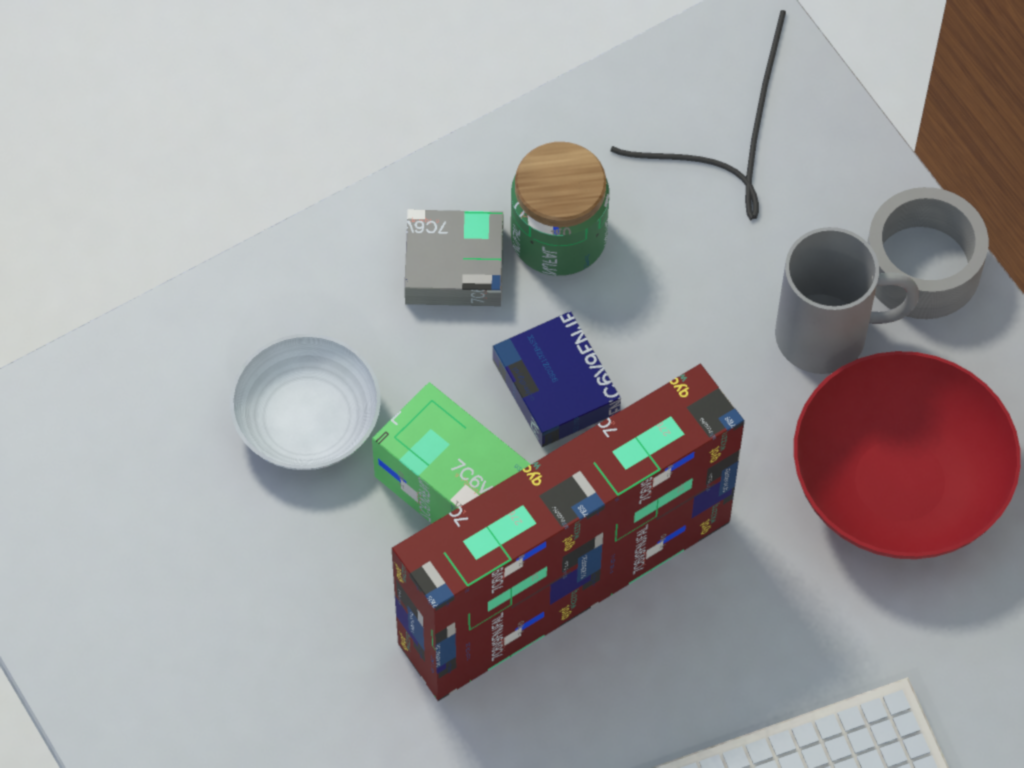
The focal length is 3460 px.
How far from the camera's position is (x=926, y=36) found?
3906mm

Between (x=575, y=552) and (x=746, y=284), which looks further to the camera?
(x=746, y=284)

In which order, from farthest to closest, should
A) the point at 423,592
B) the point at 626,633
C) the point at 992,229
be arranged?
the point at 992,229 → the point at 626,633 → the point at 423,592

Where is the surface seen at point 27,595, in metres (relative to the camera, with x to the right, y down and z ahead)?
(-0.379, 0.166, 2.709)

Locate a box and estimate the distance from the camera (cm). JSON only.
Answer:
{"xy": [556, 379], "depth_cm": 276.6}

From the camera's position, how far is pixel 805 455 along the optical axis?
2730 millimetres

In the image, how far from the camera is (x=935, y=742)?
2.642 m

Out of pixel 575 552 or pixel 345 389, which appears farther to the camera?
pixel 345 389

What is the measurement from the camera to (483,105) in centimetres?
386.3

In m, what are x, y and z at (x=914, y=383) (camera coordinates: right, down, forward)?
(0.322, 0.000, 2.763)

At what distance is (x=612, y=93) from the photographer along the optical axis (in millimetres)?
2917

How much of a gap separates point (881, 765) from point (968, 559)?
0.196 metres

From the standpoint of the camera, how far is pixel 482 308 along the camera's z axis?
2.825 metres

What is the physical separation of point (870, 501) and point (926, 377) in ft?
0.360

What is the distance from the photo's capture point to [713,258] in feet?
9.338

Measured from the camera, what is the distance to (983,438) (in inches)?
108.17

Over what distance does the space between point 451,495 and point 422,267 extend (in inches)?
9.03

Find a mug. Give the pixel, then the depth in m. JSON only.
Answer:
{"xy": [832, 299], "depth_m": 2.825}

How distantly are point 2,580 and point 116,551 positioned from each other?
0.301ft
